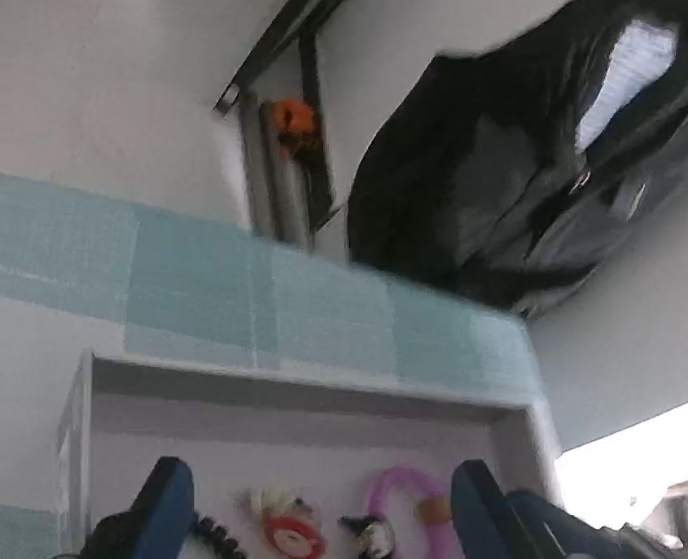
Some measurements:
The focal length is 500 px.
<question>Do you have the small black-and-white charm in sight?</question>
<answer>Yes.</answer>
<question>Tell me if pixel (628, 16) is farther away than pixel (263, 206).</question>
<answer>No.</answer>
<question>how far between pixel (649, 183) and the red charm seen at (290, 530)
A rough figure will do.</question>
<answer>About 362mm apart.</answer>
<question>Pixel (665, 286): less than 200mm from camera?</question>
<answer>No.</answer>
